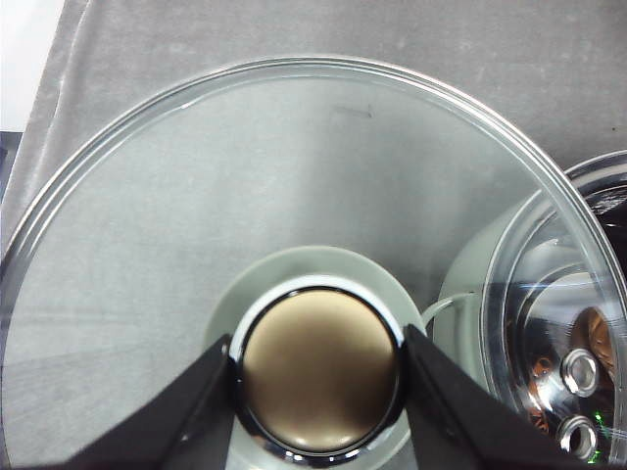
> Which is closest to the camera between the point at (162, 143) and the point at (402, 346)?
point at (402, 346)
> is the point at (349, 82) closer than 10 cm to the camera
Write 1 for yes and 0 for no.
0
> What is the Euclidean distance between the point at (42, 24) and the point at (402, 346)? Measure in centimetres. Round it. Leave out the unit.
59
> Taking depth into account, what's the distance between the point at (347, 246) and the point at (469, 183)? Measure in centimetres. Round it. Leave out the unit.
13
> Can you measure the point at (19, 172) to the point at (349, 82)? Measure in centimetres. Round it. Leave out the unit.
42
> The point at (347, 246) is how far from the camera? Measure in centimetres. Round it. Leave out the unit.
42
